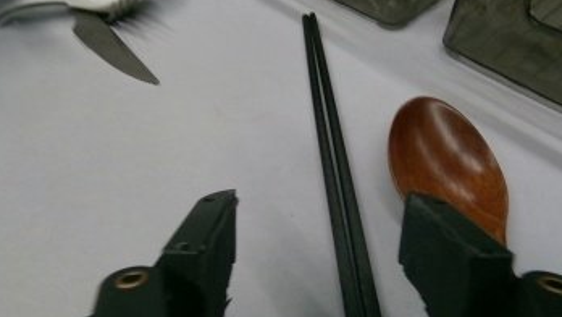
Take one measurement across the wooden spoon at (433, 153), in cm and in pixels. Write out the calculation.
Actual size: about 4.9 cm
Edges: (389, 132), (507, 189)
Apparent size = sqrt((507 - 389)^2 + (189 - 132)^2) = 131 px
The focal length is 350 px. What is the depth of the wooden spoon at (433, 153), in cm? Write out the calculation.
Distance = focal length * actual size / apparent size = 350 * 4.9 / 131 = 13.1 cm
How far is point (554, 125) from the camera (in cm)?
15.9
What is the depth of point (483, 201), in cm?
12.8
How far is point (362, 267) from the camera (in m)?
0.13
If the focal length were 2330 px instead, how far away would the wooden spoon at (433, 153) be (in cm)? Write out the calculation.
Distance = focal length * actual size / apparent size = 2330 * 4.9 / 131 = 87.2 cm
